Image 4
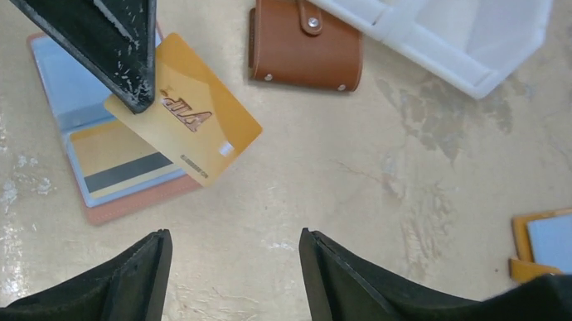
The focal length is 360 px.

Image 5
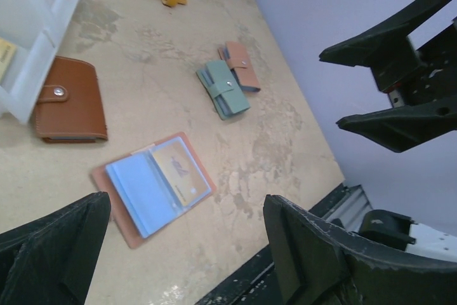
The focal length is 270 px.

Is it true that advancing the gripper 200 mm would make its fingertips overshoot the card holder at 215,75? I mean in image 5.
No.
